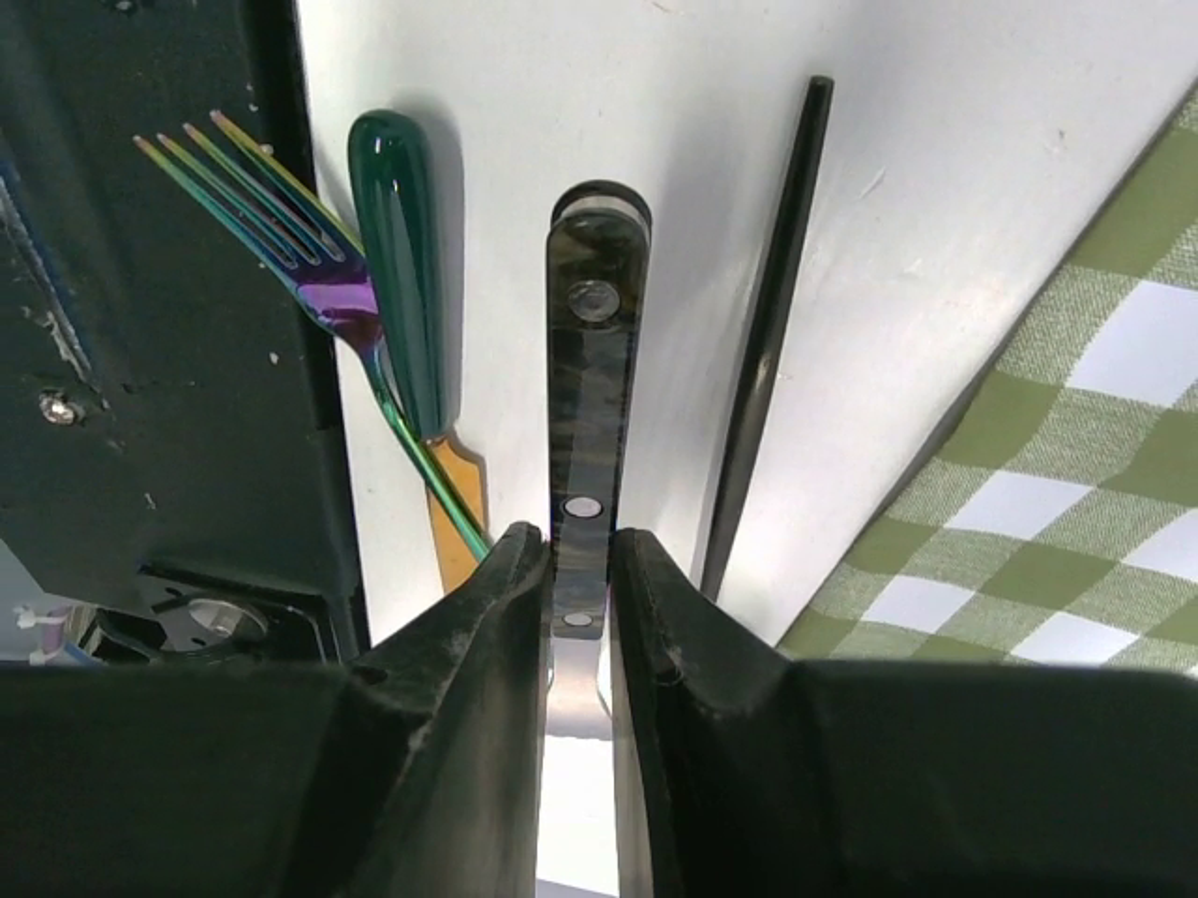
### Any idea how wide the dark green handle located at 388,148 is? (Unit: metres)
0.013 metres

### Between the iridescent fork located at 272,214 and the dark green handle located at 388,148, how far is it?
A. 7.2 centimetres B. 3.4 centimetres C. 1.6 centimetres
B

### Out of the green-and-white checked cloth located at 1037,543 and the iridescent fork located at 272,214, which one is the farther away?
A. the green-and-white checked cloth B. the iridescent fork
A

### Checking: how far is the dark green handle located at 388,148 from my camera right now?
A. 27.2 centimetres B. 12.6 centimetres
B

